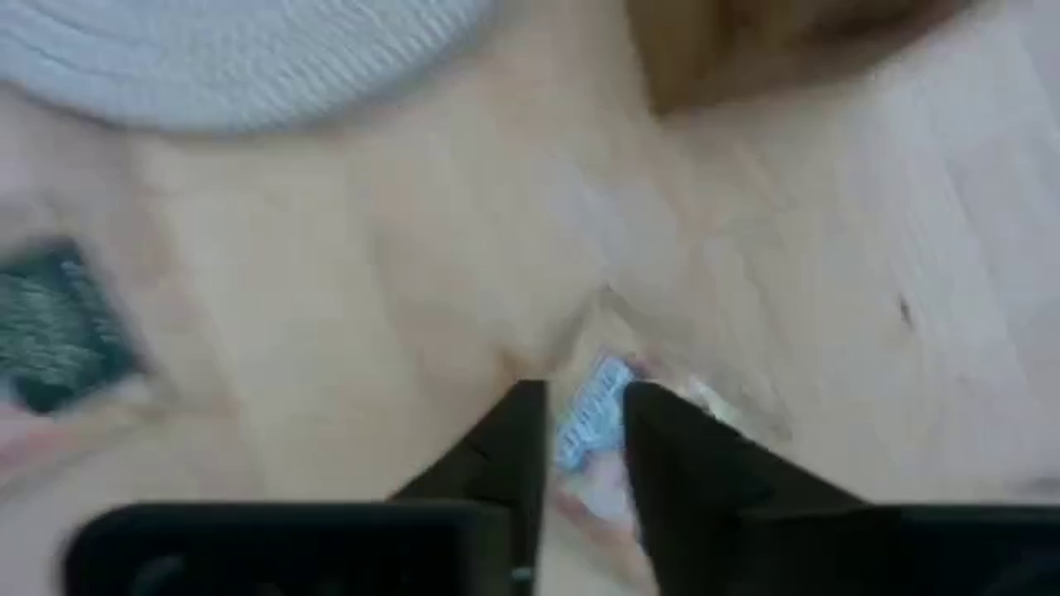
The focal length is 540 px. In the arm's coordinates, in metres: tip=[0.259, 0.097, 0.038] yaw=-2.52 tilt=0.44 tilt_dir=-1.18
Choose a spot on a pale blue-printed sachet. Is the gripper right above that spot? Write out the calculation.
Pale blue-printed sachet: at (592, 406)
Going straight down, the gripper lands at: (549, 374)
Gap right in the image ≈ 0.012 m
Gap up in the image ≈ -0.010 m
Image right, in the arm's axes = (cos(yaw), sin(yaw)) = (cos(-2.52), sin(-2.52)) = (-0.813, -0.582)
Image up, in the arm's axes = (-sin(yaw), cos(yaw)) = (0.582, -0.813)
Move = gap right × image right + gap up × image up = 0.012 × (-0.813, -0.582) + (-0.010) × (0.582, -0.813) = (-0.016, 0.001) m
New position = tip + move = (0.259, 0.097) + (-0.016, 0.001) = (0.243, 0.098) m
Length of the move = √((-0.016)² + 0.001²) = 0.016 m
Lined up (within 0.02 m)? 0.016 < 0.02, so yes
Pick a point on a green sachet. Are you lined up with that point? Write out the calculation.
Green sachet: at (60, 323)
Going straight down, the gripper lands at: (549, 374)
Gap right in the image ≈ -0.132 m
Gap up in the image ≈ 0.013 m
Image right, in the arm's axes = (cos(yaw), sin(yaw)) = (cos(-2.52), sin(-2.52)) = (-0.813, -0.582)
Image up, in the arm's axes = (-sin(yaw), cos(yaw)) = (0.582, -0.813)
Move = gap right × image right + gap up × image up = -0.132 × (-0.813, -0.582) + 0.013 × (0.582, -0.813) = (0.115, 0.066) m
New position = tip + move = (0.259, 0.097) + (0.115, 0.066) = (0.374, 0.163) m
Length of the move = √(0.115² + 0.066²) = 0.133 m
Lined up (within 0.02 m)? 0.133 ≥ 0.02, so no
